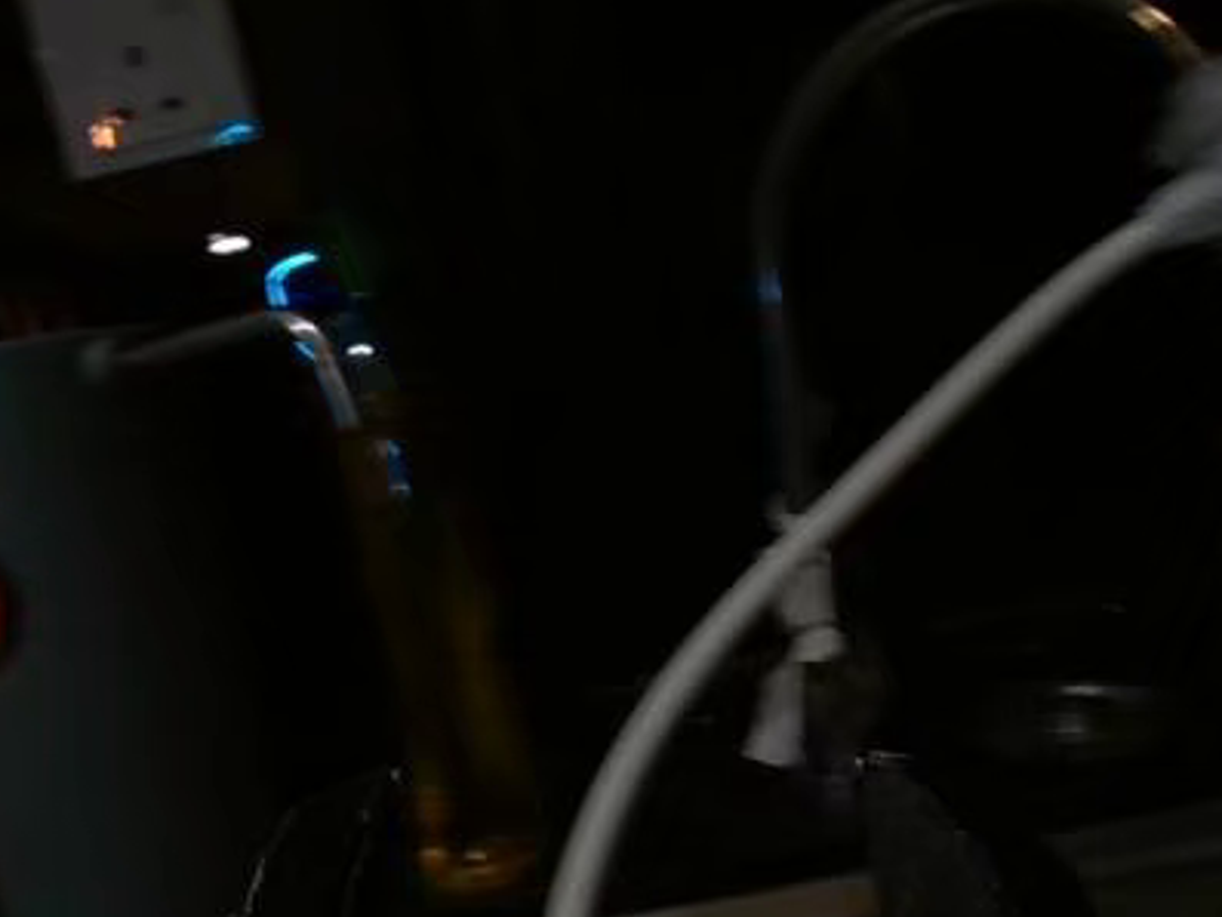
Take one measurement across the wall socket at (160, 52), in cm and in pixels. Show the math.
Real span ≈ 8.4 cm
Endpoints: (43, 81), (235, 35)
Span in pixels = sqrt((235 - 43)^2 + (81 - 35)^2) = 197 px
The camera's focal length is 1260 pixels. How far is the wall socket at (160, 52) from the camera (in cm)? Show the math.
Depth = focal length * real span / span in pixels = 1260 * 8.4 / 197 = 53.7 cm
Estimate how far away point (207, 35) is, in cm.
52.4
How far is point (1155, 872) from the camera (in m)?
0.468
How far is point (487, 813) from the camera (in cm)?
51.5
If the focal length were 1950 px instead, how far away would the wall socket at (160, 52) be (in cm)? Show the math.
Depth = focal length * real span / span in pixels = 1950 * 8.4 / 197 = 83.1 cm
